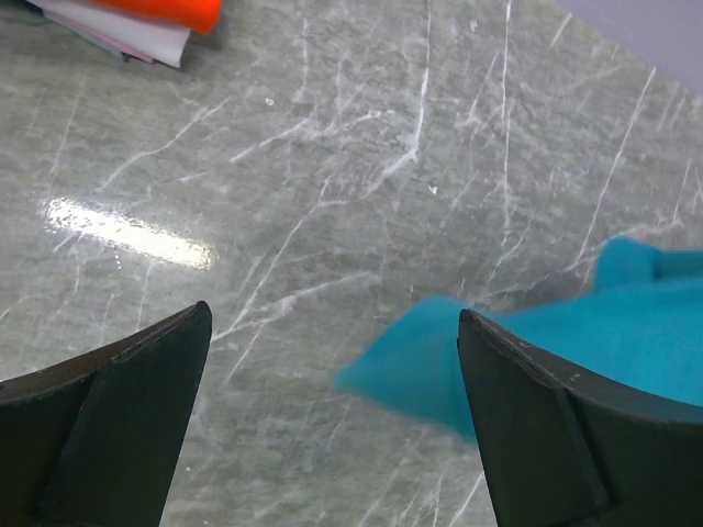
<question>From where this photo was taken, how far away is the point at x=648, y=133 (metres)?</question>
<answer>Approx. 0.550 m</answer>
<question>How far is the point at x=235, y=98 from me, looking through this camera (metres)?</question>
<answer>Approx. 0.372 m</answer>
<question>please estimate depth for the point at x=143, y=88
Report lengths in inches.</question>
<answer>Approx. 13.7 in</answer>
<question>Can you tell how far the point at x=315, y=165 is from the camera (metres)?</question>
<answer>Approx. 0.391 m</answer>
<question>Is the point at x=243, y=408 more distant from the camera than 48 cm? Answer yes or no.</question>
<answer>No</answer>
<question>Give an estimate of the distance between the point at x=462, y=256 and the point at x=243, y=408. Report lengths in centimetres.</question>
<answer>Approx. 25.2 cm</answer>
